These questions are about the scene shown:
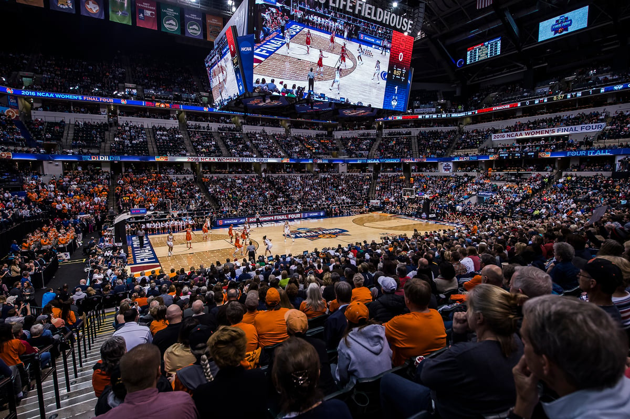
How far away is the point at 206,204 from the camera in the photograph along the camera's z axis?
3503cm

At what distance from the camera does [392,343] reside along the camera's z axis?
11.5ft

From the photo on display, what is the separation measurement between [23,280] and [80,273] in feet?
13.2

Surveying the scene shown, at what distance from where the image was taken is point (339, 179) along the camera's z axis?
1966 inches

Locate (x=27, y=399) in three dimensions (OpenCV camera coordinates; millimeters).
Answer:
(-4923, 3260, 5309)

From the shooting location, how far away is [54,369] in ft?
15.2

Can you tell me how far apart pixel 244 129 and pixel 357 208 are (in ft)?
69.8

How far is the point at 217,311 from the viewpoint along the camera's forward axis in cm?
555

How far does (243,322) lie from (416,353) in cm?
251

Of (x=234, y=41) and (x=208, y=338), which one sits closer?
(x=208, y=338)

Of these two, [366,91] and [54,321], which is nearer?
[54,321]

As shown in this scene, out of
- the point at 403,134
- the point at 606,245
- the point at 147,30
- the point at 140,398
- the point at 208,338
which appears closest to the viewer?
the point at 140,398

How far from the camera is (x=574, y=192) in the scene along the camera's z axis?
29953mm

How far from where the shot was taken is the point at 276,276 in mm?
9789

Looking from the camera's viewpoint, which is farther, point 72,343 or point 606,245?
point 72,343

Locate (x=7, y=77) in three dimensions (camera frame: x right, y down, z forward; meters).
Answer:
(-33.44, -14.36, 33.72)

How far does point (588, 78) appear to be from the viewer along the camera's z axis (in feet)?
123

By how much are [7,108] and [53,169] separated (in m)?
6.99

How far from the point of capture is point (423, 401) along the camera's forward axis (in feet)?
8.44

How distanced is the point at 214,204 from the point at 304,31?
71.8 feet

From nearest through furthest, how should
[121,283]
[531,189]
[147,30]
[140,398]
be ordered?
[140,398]
[121,283]
[531,189]
[147,30]

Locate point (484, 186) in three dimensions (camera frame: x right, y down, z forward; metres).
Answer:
(21.37, -2.95, 39.12)

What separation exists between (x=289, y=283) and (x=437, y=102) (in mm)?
56608
